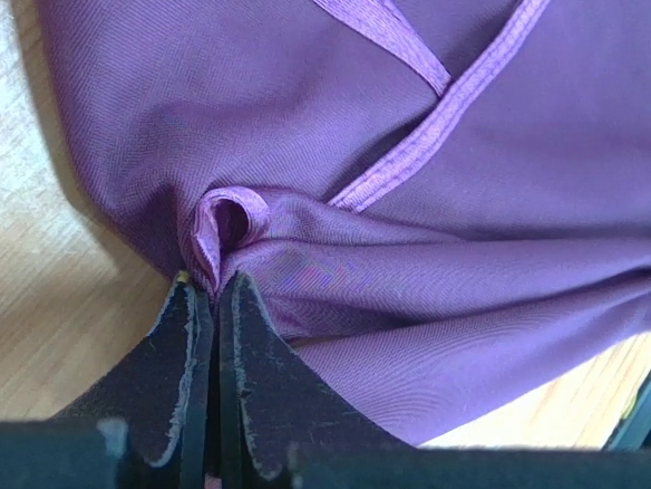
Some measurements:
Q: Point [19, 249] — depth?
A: Around 5.0 inches
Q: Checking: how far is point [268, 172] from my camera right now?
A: Around 6.1 inches
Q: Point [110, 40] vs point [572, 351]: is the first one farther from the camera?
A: No
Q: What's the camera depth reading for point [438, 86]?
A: Around 7.3 inches
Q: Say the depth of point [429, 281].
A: Around 7.1 inches
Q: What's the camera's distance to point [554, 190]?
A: Around 8.4 inches
